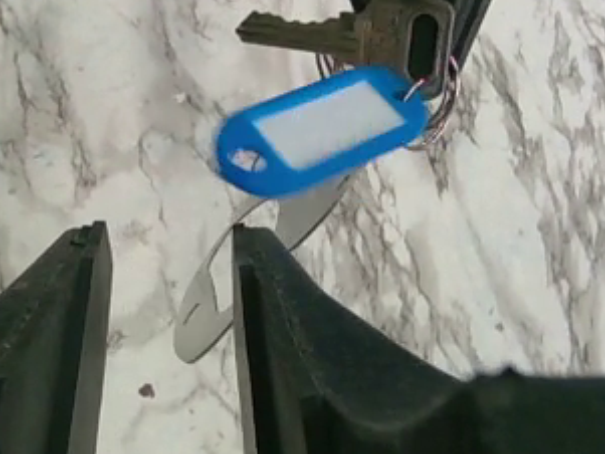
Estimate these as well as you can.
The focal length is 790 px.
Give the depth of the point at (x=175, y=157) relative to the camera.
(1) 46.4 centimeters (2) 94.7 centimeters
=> 1
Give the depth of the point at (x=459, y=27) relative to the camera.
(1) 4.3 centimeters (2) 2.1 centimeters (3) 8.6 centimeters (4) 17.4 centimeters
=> 4
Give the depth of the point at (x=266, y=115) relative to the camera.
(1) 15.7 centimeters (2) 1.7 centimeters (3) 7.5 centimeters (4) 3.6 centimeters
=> 1
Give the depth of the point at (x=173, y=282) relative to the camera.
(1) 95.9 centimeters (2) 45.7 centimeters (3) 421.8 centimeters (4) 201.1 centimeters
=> 2
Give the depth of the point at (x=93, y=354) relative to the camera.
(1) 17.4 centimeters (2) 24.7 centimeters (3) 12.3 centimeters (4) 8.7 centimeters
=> 3
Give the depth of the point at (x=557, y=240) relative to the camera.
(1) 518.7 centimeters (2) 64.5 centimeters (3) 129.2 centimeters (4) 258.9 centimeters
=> 2
